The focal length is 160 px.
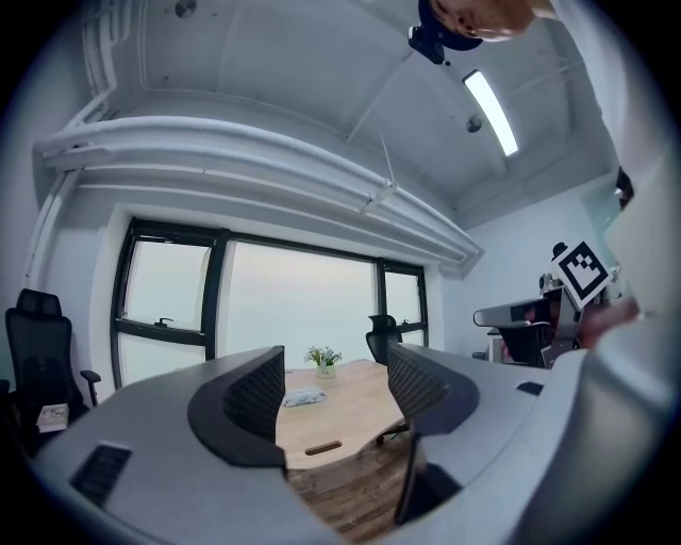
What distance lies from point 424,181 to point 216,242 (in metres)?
3.118

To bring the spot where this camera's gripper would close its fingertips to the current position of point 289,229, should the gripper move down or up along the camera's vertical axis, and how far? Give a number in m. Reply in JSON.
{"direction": "up", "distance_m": 0.368}

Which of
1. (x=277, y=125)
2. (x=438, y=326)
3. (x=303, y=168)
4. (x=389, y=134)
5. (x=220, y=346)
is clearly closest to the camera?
(x=303, y=168)

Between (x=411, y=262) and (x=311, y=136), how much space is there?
6.507 ft

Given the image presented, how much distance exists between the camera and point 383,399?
604mm

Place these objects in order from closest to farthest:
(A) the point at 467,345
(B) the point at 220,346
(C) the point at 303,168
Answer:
1. (C) the point at 303,168
2. (B) the point at 220,346
3. (A) the point at 467,345

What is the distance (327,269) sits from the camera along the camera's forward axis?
1643mm

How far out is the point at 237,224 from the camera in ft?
3.555

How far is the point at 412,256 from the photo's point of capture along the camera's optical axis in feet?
6.181

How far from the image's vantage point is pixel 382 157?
1.968 metres

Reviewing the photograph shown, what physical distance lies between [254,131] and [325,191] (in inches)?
23.20

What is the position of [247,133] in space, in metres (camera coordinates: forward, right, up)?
(0.606, -0.469, 0.697)

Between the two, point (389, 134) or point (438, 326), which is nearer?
point (389, 134)

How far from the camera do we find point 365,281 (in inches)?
73.02

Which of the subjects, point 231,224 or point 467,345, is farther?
point 467,345

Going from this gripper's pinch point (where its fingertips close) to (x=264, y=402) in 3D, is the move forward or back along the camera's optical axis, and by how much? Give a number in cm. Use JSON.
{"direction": "back", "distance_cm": 5.1}

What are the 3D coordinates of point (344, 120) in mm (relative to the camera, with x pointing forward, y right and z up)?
(1509, 61, 1780)

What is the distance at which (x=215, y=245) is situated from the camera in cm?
109.8

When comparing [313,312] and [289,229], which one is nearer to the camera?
[289,229]

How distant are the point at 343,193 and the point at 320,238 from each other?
449mm

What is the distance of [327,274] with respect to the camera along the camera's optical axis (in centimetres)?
163.3

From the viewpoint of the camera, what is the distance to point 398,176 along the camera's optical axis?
2038 millimetres

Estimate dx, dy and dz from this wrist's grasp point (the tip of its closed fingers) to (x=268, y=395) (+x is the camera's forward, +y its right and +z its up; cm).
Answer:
(-4.6, -4.3, -0.9)

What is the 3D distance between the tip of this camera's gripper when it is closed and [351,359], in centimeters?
170.8

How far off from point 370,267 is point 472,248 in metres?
1.842

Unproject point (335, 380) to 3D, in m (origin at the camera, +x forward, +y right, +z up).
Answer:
(0.837, -0.020, -0.657)

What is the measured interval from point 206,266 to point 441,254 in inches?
115.60
